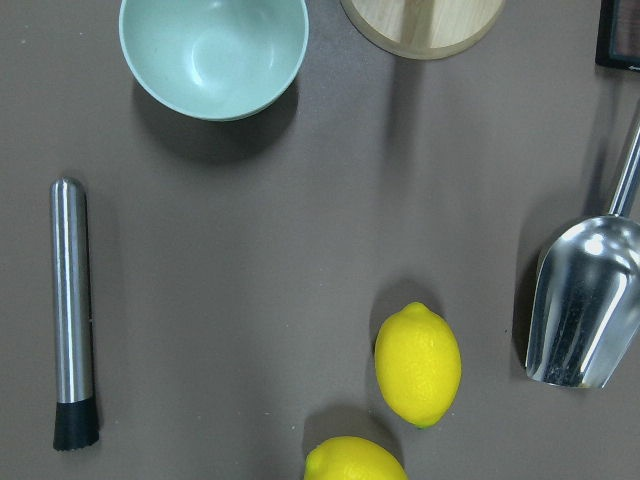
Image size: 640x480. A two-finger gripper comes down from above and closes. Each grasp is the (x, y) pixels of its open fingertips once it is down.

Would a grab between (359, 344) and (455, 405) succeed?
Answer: Yes

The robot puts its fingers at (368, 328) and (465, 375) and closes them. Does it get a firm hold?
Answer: Yes

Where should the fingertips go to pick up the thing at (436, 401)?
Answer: [[375, 404], [452, 317]]

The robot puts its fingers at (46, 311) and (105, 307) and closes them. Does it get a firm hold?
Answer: Yes

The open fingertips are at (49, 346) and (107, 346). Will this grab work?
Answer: Yes

